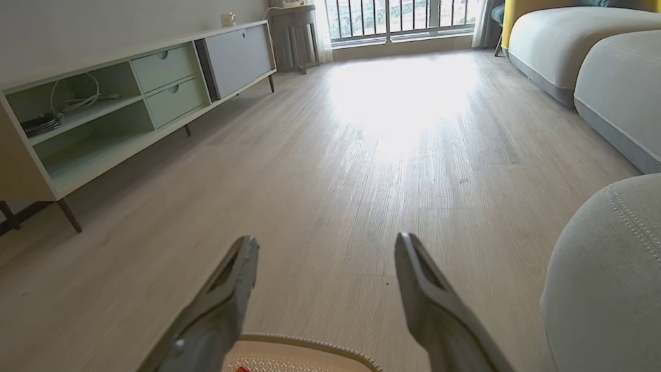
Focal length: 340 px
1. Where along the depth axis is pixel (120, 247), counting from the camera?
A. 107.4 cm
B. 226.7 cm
A
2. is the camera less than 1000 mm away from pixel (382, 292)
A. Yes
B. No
A
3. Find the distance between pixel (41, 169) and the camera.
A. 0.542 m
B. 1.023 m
B
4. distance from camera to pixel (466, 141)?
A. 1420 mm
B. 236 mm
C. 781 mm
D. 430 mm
A
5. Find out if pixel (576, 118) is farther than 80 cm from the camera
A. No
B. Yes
B
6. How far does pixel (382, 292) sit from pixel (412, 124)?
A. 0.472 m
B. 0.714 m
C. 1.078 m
C
